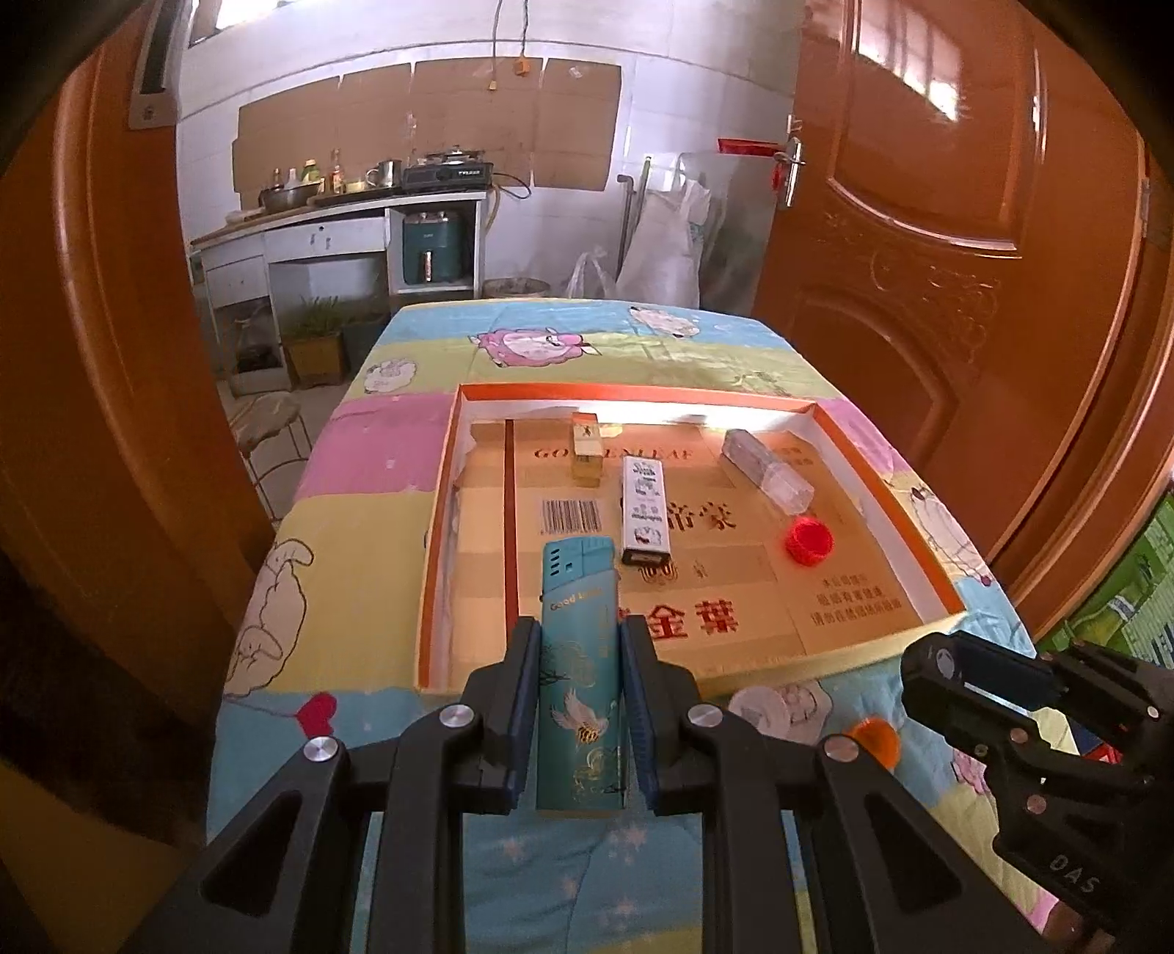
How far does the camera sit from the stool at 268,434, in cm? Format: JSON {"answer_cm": 93.7}
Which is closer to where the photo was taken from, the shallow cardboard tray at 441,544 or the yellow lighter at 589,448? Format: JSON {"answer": "shallow cardboard tray"}
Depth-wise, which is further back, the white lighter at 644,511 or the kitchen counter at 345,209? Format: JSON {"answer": "kitchen counter"}
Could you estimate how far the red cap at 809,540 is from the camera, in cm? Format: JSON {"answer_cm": 25.7}
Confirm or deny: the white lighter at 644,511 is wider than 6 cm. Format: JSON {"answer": false}
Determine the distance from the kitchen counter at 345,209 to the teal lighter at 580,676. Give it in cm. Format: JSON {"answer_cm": 166.0}
